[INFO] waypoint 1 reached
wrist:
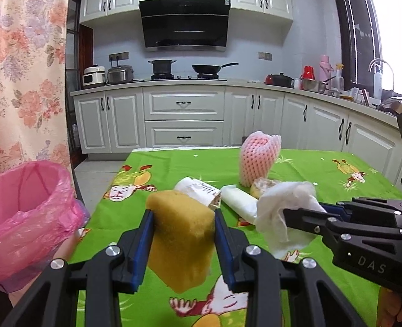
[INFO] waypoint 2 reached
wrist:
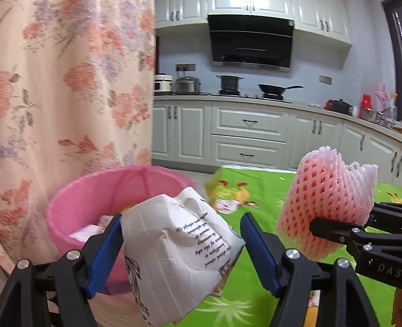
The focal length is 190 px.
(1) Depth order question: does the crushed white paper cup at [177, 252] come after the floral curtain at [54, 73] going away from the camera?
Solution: no
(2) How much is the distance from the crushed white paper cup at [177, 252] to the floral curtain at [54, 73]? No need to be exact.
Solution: 0.4 m
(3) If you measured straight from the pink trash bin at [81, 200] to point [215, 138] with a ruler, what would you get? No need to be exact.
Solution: 1.6 m
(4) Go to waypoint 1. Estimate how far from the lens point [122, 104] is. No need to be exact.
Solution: 1.6 m
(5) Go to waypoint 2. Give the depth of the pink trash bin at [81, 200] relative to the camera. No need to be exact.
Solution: 0.3 m
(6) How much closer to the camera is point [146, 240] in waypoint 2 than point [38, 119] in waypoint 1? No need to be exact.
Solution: 0.3 m
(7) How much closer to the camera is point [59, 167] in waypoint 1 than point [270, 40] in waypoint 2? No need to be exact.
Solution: 1.4 m
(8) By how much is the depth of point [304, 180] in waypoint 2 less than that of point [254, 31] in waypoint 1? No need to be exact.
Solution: 1.7 m
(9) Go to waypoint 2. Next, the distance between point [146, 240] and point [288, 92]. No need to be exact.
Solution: 2.3 m
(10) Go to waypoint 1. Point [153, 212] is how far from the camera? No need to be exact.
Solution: 0.1 m
